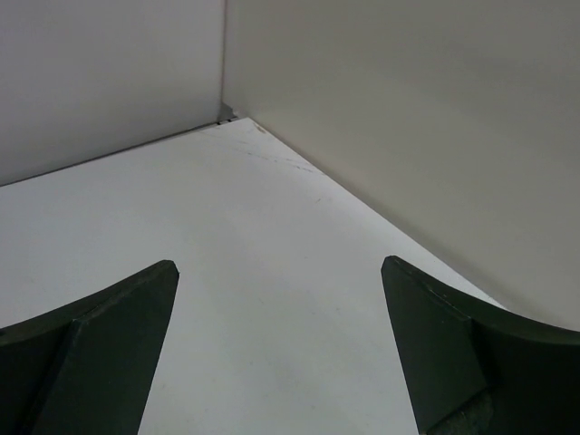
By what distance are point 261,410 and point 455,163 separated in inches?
15.82

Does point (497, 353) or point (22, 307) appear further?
point (22, 307)

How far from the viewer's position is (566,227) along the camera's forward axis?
429mm

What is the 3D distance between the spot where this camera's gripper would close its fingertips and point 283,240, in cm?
39.3

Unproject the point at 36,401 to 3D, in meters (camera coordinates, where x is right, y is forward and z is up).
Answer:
(-0.049, 0.068, -0.035)

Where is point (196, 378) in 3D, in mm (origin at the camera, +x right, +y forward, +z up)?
(-101, 377, -168)

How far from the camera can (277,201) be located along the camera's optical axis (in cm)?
60.6

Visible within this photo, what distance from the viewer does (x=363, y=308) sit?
1.549 feet

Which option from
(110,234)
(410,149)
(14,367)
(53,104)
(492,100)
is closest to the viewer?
(14,367)

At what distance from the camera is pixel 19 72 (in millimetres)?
544

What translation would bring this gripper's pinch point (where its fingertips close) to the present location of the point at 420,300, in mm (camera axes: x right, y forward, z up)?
(43, -45, -4)

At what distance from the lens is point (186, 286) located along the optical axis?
45.8cm

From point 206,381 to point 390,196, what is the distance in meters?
0.405

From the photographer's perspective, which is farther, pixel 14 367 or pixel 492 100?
pixel 492 100

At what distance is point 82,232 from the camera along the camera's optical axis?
1.636 ft

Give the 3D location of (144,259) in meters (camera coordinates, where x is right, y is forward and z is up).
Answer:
(-0.198, 0.480, -0.053)

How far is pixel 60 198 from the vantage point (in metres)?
0.541

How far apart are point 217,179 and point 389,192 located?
29.5 centimetres

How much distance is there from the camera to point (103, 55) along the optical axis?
616 millimetres

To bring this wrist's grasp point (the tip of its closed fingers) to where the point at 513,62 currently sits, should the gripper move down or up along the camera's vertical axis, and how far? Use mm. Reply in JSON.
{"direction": "up", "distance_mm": 197}

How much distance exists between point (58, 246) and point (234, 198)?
25.8cm

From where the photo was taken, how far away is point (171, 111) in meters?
0.778

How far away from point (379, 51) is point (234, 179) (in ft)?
1.016

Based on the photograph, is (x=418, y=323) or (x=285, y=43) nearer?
(x=418, y=323)

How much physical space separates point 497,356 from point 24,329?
0.098 meters

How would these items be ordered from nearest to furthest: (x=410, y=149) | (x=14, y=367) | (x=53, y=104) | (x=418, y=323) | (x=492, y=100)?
1. (x=14, y=367)
2. (x=418, y=323)
3. (x=492, y=100)
4. (x=410, y=149)
5. (x=53, y=104)

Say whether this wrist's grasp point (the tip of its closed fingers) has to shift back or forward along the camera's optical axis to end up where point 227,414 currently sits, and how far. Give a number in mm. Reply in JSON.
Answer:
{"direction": "forward", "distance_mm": 207}
